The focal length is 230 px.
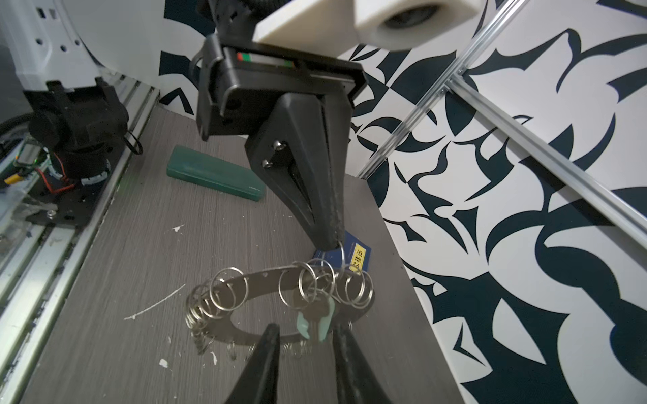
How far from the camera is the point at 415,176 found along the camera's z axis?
29.57 inches

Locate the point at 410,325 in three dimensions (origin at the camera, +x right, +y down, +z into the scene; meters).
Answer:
(0.248, 0.275, 0.549)

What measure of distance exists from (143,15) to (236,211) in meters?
0.44

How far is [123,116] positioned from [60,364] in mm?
288

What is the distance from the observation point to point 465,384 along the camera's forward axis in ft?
1.72

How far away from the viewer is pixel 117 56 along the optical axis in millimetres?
525

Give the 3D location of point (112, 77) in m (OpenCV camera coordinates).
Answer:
(-0.458, -0.278, 0.529)

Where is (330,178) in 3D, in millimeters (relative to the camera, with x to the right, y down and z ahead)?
(11, -13, 123)

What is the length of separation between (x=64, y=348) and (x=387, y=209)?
2.655 feet

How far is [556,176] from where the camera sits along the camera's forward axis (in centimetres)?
46.8

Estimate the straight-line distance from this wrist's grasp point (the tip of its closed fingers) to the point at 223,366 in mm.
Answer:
294

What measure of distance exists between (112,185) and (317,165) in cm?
42.6

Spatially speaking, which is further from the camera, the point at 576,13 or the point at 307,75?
the point at 576,13

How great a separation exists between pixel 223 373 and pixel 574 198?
26.97 inches

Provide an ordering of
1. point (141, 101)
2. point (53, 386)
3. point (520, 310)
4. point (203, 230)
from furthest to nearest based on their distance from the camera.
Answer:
point (141, 101) → point (520, 310) → point (203, 230) → point (53, 386)

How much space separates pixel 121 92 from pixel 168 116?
102 mm

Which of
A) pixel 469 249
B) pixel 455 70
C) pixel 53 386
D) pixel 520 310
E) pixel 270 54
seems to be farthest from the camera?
pixel 455 70

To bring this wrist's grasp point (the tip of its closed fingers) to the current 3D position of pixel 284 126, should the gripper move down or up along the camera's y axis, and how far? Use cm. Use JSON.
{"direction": "up", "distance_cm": 8.8}

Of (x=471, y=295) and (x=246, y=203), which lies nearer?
(x=246, y=203)

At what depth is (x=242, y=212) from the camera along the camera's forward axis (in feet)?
1.61

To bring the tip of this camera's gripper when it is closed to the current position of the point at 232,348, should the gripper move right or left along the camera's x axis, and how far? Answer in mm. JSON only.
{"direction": "left", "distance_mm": 110}

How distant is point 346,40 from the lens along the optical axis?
0.384ft

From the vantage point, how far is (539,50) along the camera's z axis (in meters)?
0.53

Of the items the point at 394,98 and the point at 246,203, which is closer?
the point at 246,203

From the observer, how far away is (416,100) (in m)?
0.75

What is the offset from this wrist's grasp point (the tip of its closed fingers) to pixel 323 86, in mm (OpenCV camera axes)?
(9, -111, 30)

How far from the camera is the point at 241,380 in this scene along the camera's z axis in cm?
6.7
